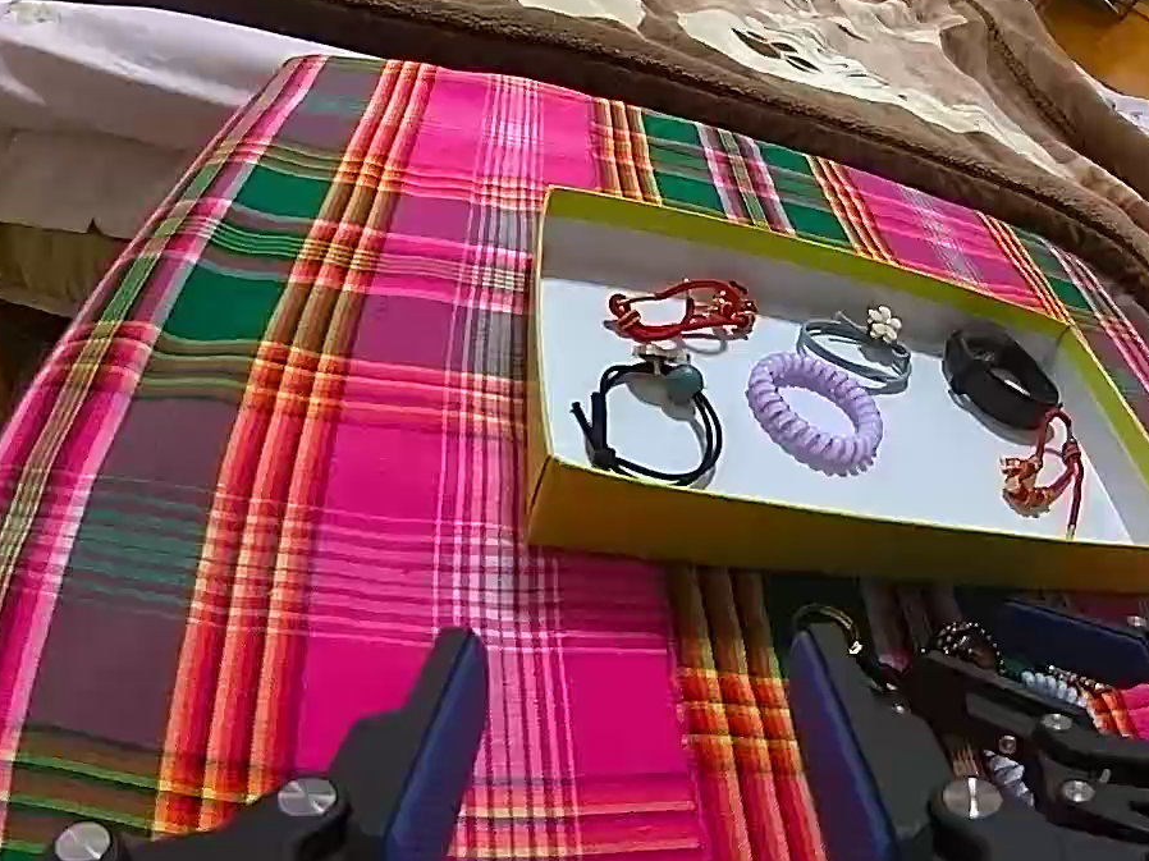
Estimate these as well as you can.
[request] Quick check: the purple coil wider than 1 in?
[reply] yes
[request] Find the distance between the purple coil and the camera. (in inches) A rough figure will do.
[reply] 11 in
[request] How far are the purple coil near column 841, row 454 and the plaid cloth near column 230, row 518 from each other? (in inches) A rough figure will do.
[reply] 8 in
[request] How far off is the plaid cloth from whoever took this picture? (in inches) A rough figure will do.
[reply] 7 in
